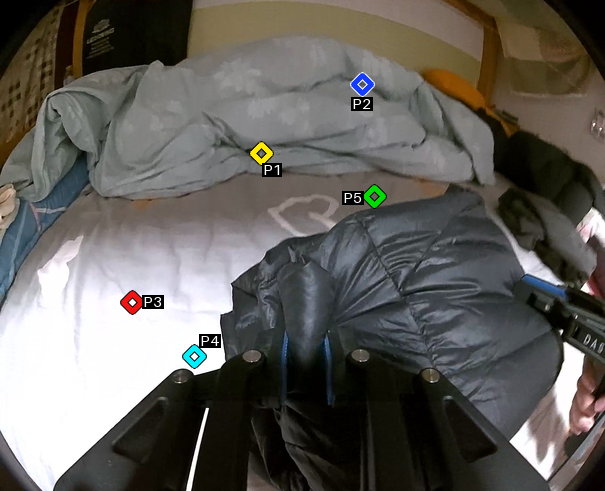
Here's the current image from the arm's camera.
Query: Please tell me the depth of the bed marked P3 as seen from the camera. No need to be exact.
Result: approx. 19 cm
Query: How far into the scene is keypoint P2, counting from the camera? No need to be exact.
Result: approx. 48 cm
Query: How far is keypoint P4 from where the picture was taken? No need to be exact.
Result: approx. 17 cm
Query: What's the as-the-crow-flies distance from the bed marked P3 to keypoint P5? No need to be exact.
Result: approx. 41 cm
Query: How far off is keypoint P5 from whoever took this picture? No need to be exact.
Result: approx. 40 cm
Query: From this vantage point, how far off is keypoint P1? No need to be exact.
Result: approx. 43 cm
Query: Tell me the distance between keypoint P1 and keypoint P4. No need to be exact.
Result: approx. 39 cm
